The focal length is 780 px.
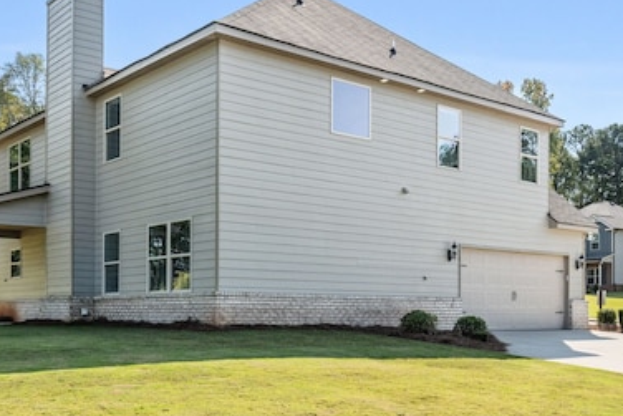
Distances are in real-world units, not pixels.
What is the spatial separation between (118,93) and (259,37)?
4499 millimetres

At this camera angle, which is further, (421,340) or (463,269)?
(463,269)

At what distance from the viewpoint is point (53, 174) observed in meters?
18.9

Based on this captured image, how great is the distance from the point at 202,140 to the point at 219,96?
93 centimetres

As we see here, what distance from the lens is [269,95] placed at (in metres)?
15.3

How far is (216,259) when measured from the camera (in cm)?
1440

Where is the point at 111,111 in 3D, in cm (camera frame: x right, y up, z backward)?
(-469, 226, -1803)

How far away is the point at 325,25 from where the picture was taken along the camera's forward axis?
58.4 ft

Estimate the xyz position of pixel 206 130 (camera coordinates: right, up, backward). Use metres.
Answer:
(-2.02, 1.50, -14.81)

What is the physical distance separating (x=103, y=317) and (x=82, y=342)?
6.16 meters

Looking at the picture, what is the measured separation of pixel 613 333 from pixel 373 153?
30.8 ft

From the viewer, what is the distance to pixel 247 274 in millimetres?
14766

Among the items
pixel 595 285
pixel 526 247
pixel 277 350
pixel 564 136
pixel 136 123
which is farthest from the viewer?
pixel 564 136

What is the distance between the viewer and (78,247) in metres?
18.0

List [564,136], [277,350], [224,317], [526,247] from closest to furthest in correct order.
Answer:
[277,350] → [224,317] → [526,247] → [564,136]

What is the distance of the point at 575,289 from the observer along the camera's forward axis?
2249 cm

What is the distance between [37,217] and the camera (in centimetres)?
1899

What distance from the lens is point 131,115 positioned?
56.6 ft

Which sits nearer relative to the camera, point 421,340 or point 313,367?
point 313,367

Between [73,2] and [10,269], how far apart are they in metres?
8.74

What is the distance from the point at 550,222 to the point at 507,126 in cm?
305

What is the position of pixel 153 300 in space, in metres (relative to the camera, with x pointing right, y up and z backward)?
(-3.26, -1.90, -15.96)

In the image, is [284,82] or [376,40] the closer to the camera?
[284,82]
